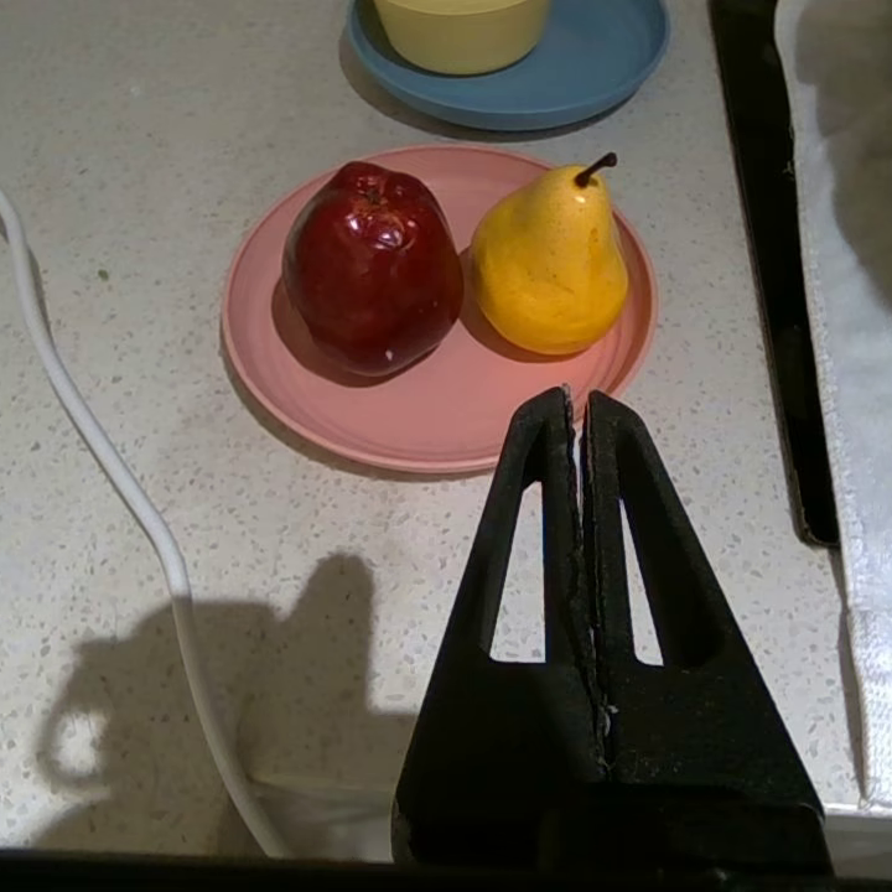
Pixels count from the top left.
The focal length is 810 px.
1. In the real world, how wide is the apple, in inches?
2.8 in.
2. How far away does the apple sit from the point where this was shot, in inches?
12.4 in.
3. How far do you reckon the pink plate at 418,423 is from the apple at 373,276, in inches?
2.8 in.
